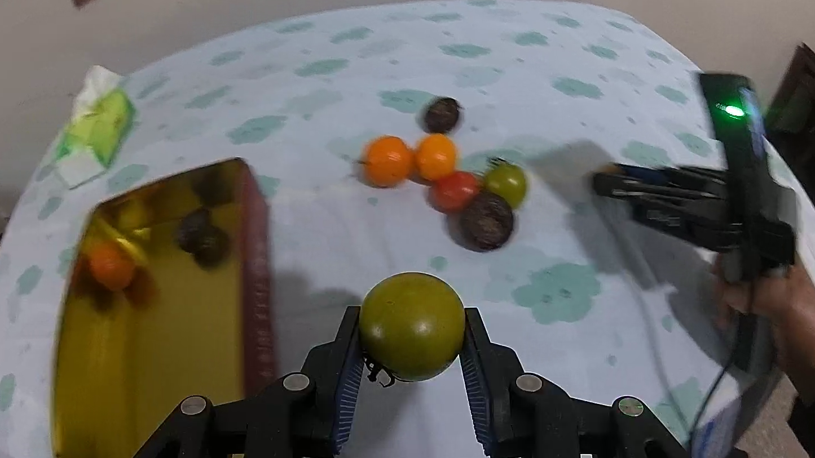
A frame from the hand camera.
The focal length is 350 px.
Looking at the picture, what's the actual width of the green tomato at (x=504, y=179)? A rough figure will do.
That'd be about 3 centimetres.
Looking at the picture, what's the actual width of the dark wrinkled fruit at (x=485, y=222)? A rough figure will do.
That'd be about 4 centimetres.
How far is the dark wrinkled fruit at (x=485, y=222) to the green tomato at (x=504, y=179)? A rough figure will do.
Straight line: 4 centimetres.
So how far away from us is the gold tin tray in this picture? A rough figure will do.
About 21 centimetres from the camera.
